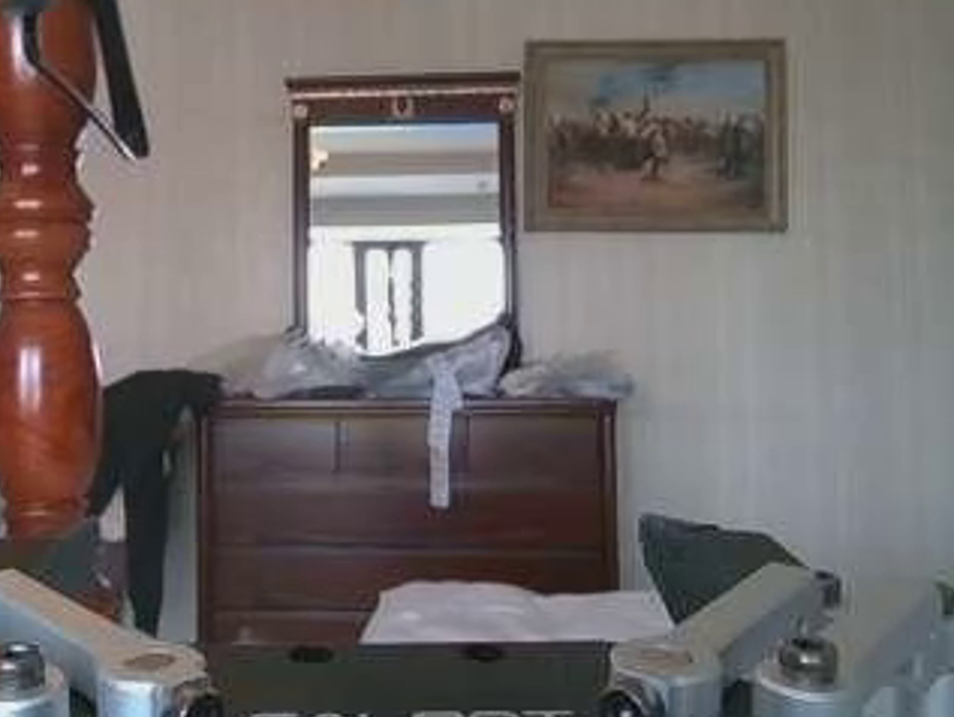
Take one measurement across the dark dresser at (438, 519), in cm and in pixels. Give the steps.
Physical size ≈ 115.4 cm
Endpoints: (198, 522), (614, 517)
Size in the image = √((614 - 198)² + (522 - 517)²) = 416 px
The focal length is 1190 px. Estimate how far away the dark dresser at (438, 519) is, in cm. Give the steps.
Distance = focal length · physical size / size in the image = 1190 · 115.4 / 416 = 330.1 cm
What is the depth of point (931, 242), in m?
3.662
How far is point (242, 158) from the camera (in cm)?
391.6
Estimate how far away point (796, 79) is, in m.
3.745
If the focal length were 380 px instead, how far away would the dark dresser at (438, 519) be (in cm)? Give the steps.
Distance = focal length · physical size / size in the image = 380 · 115.4 / 416 = 105.4 cm
